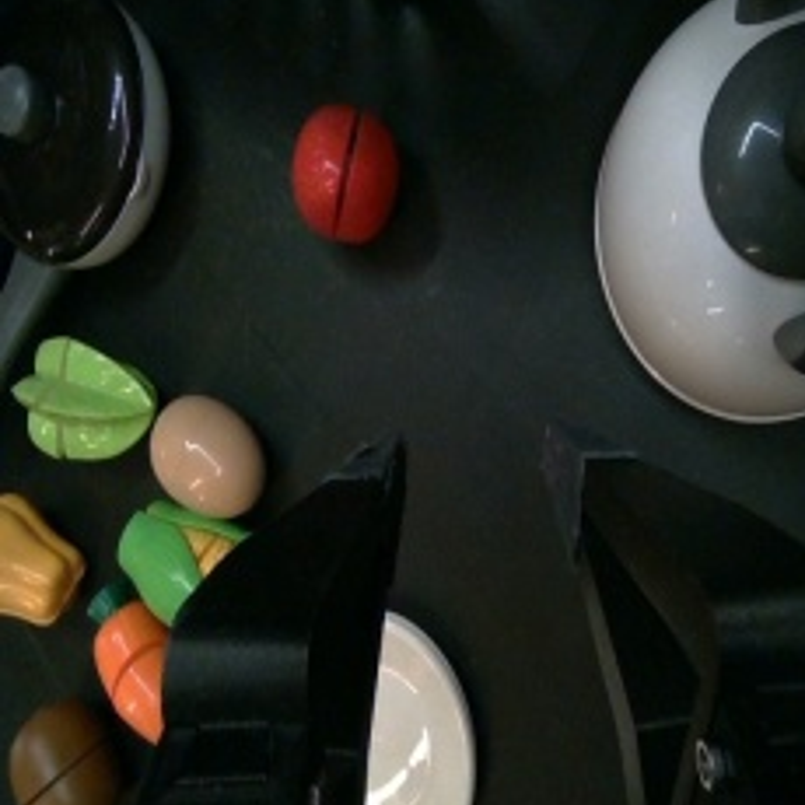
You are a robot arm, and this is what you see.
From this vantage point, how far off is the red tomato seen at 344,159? Approx. 0.226 m
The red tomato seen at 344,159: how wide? Approx. 0.045 m
